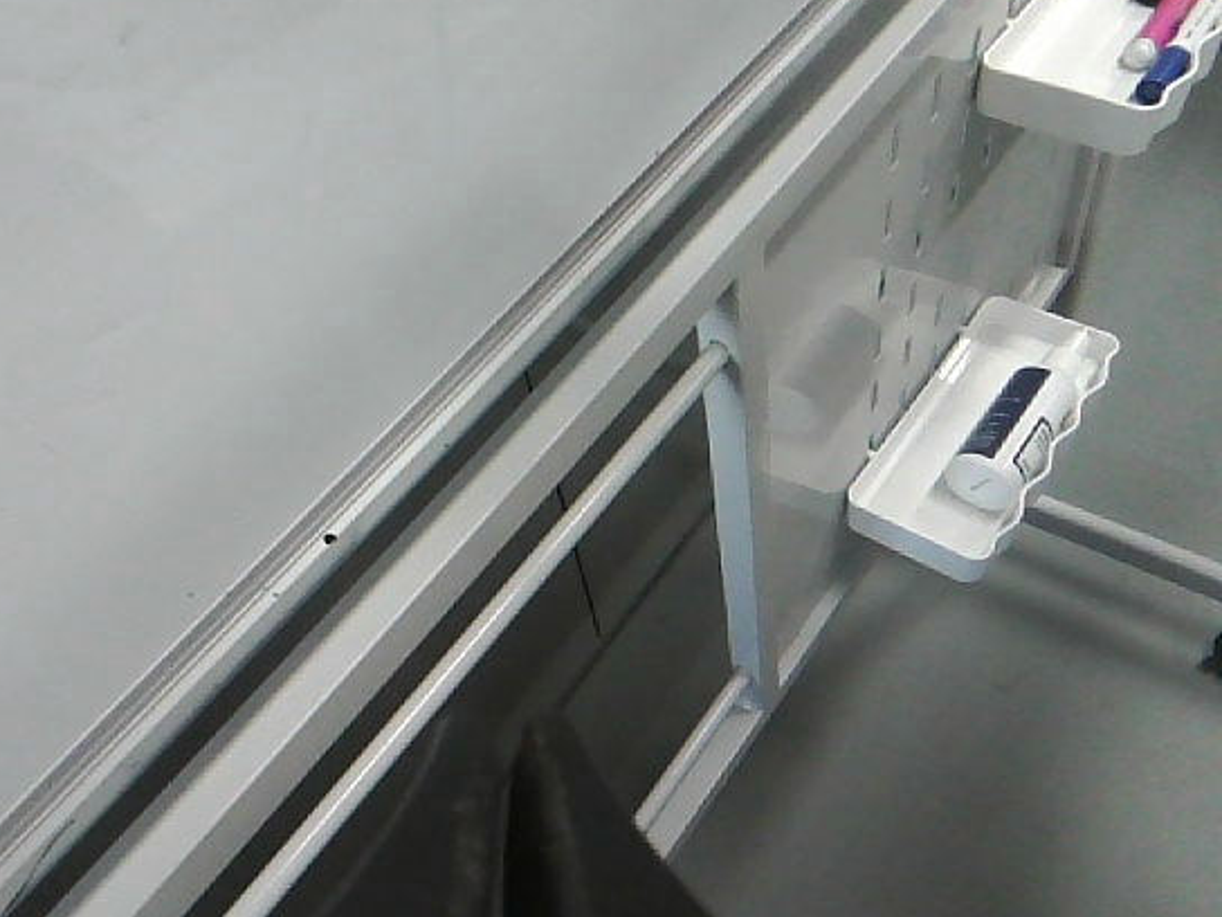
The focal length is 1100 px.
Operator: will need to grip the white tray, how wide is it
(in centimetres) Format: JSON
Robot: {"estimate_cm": 9.0}
